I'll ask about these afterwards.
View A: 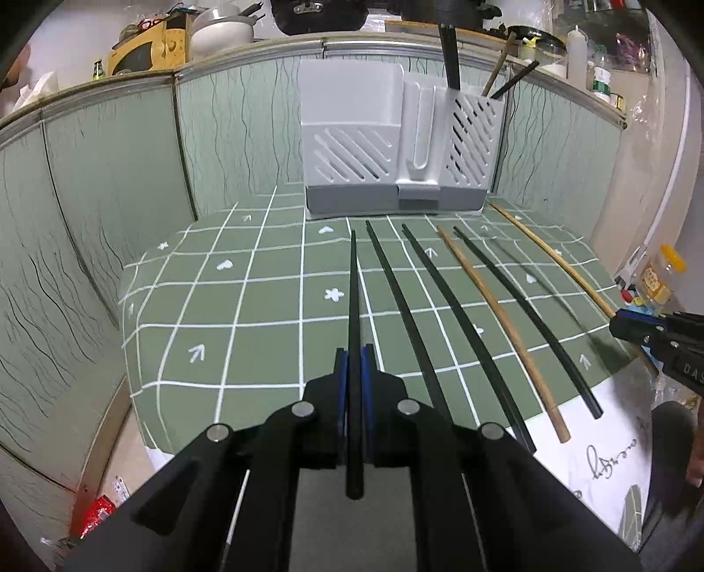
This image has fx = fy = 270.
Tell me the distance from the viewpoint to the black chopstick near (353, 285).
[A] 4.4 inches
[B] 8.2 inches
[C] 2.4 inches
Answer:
[B]
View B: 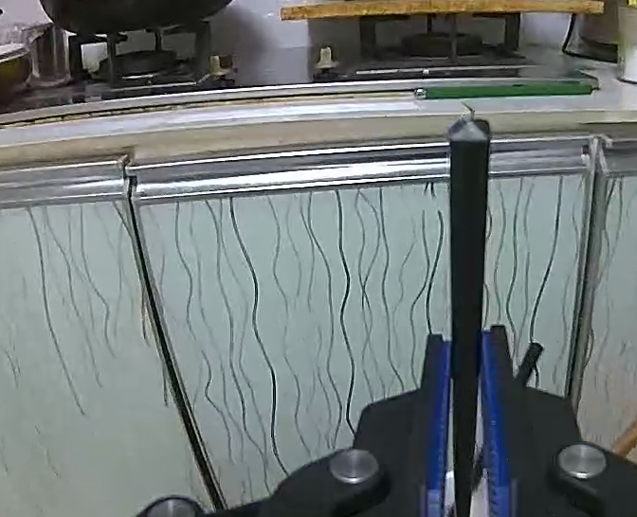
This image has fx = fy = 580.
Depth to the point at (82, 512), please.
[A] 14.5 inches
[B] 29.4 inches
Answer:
[B]
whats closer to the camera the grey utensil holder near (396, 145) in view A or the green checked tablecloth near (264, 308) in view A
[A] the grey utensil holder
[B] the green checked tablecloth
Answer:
[B]
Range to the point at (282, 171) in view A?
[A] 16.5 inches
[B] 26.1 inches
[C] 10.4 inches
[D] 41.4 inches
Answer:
[B]
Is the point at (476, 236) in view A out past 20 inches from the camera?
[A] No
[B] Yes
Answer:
[A]
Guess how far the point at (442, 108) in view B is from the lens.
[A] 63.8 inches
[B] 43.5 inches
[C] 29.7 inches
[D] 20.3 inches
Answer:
[D]
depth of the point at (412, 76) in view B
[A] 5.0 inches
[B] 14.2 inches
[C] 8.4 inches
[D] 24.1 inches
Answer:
[D]
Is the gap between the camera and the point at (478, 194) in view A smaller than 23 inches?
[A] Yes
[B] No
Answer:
[A]
